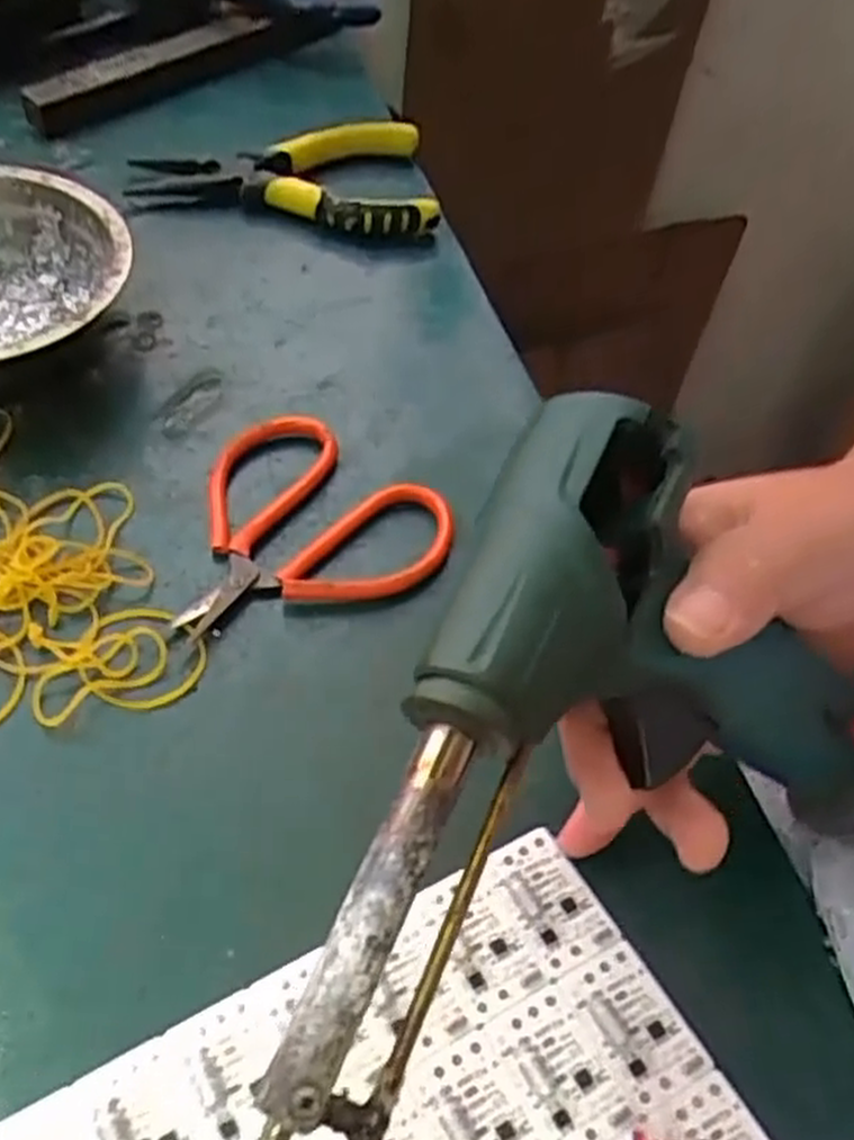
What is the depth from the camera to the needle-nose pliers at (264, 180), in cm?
43.6
